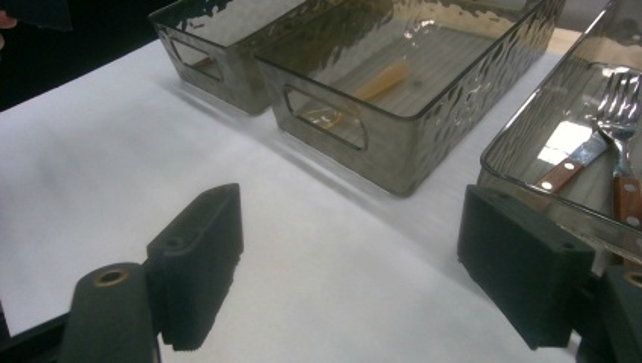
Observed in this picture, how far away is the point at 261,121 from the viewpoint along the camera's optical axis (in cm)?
33.0

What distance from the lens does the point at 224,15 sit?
1.366ft

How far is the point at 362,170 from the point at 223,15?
30.0 cm

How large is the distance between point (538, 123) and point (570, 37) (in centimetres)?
19.7

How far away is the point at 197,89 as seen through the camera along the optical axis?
0.38 m

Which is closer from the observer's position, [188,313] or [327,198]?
[188,313]

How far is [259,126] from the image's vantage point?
1.068 ft

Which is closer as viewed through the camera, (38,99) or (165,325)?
(165,325)

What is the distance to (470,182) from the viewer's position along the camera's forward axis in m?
0.25

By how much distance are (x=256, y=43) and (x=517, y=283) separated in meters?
0.28

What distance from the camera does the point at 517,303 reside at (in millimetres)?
77

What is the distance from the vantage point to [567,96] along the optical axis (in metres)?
0.29

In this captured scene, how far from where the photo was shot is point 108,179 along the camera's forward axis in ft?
1.00

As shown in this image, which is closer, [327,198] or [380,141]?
[380,141]

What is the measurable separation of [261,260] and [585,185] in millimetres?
233

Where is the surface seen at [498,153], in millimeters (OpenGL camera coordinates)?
(99, 16, -182)

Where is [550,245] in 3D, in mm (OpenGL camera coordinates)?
(48, -13, -68)

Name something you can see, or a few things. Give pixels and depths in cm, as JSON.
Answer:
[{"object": "wooden-handled knife", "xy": [568, 170], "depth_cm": 23.8}]
